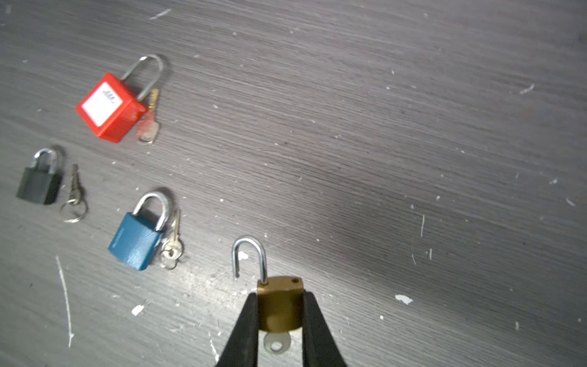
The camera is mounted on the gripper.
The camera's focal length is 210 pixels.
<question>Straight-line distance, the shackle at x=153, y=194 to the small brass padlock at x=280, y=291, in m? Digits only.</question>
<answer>0.153</answer>
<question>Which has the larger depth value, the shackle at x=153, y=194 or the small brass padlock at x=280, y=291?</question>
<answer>shackle</answer>
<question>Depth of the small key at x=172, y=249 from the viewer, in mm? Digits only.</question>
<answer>187</answer>
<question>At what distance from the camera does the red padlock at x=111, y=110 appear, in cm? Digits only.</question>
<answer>18.5</answer>
